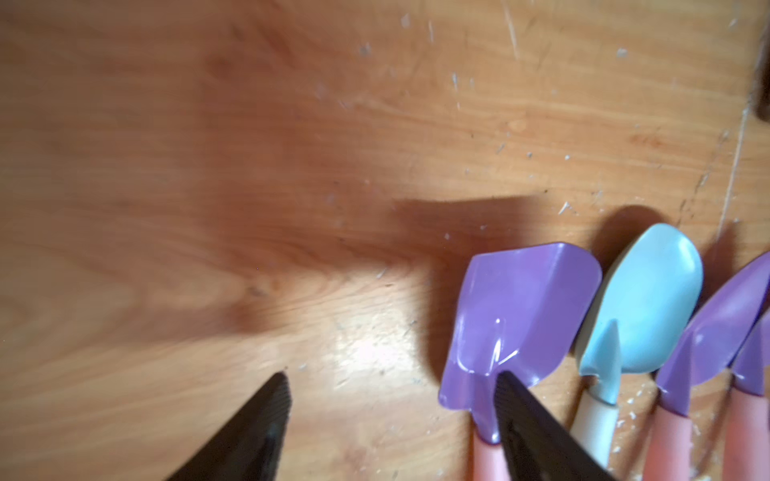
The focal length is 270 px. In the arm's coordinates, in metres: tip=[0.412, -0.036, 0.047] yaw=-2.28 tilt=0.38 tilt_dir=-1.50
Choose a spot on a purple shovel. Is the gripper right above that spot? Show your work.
Purple shovel: pixel (527, 291)
Going straight down, the gripper lands at: (372, 337)
Gap right in the image ≈ 0.070 m
Gap up in the image ≈ 0.019 m
Image right, in the arm's axes = (cos(yaw), sin(yaw)) = (cos(-2.28), sin(-2.28)) = (-0.651, -0.759)
Image up, in the arm's axes = (-sin(yaw), cos(yaw)) = (0.759, -0.651)
Move = gap right * image right + gap up * image up = 0.070 * (-0.651, -0.759) + 0.019 * (0.759, -0.651) = (-0.031, -0.065) m
Goal = tip + move = (0.412, -0.036) + (-0.031, -0.065) = (0.381, -0.101) m
Distance to move = sqrt((-0.031)^2 + (-0.065)^2) = 0.072 m
Lined up (within 0.02 m)? 0.072 >= 0.02, so no
